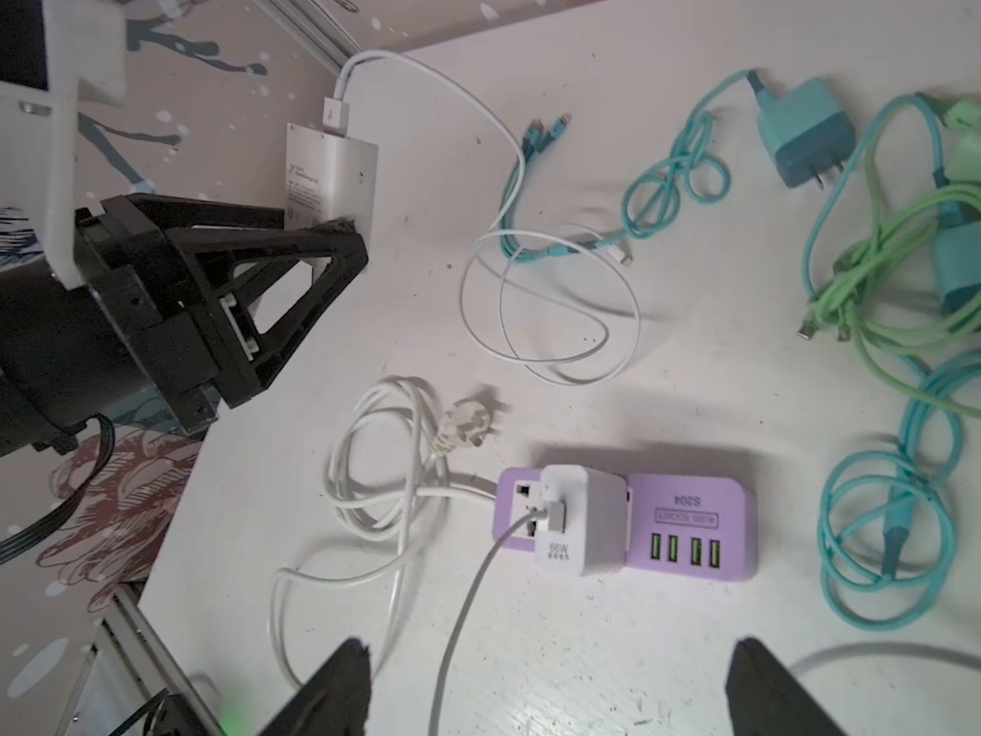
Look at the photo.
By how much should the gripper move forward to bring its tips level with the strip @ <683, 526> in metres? around 0.143 m
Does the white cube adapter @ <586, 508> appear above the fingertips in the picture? yes
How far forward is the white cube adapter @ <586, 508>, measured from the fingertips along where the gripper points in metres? around 0.130 m
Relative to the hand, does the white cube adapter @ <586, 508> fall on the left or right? right
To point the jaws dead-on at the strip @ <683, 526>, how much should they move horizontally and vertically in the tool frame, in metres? 0.073 m right, then 0.100 m down
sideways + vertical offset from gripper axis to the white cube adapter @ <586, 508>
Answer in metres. 0.019 m right, then 0.078 m down
